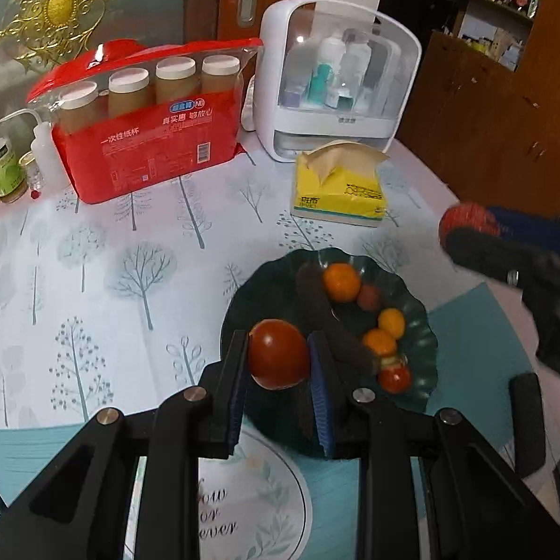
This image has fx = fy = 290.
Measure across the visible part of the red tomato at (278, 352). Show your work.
Real size ~ 2.9 cm
Opposite edges: (278, 319), (278, 390)
Apparent size = 390 - 319 = 71 px
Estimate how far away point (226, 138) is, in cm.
42.6
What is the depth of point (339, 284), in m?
0.311
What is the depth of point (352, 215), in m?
0.402
